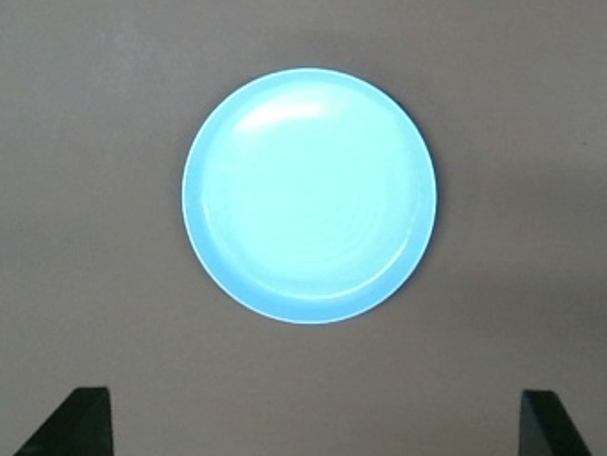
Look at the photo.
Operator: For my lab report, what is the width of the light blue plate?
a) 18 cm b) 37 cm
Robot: a
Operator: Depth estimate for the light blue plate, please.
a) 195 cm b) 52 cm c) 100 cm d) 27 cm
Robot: b
